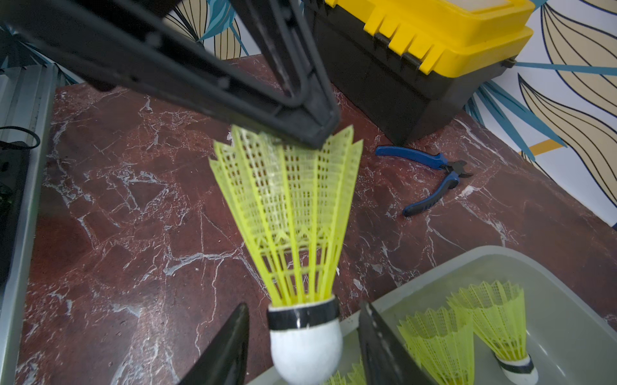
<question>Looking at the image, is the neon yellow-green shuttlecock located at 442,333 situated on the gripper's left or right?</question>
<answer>Right</answer>
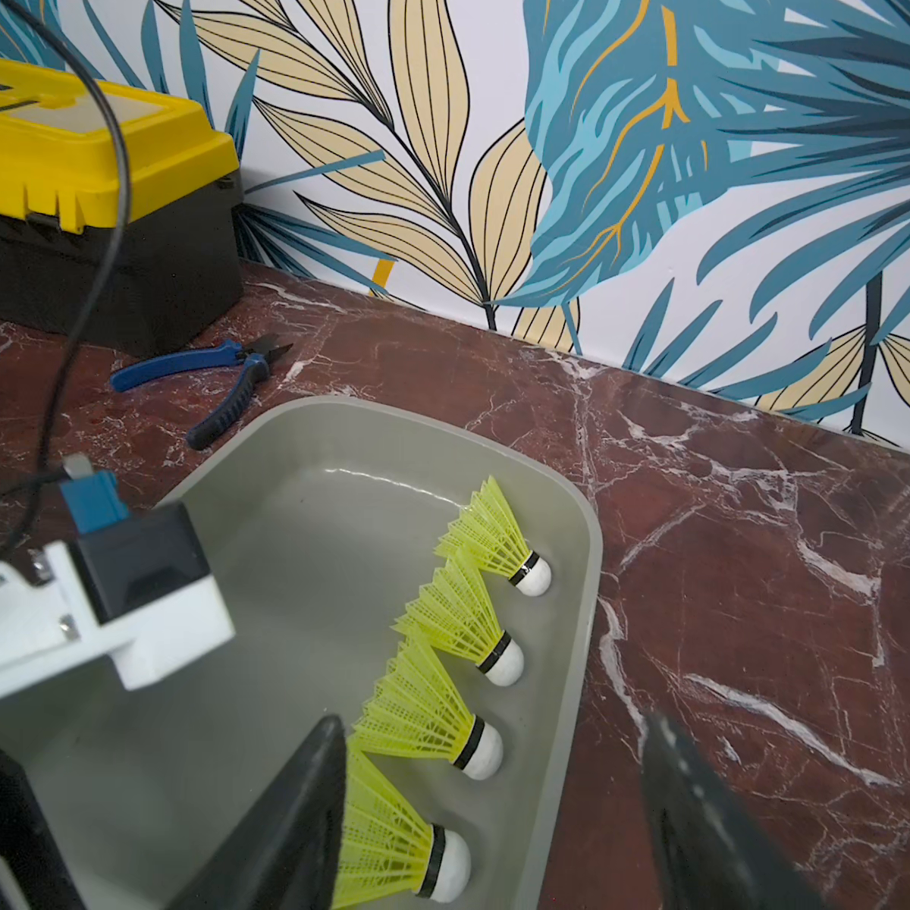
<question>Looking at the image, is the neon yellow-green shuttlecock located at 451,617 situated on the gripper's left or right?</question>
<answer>Left</answer>
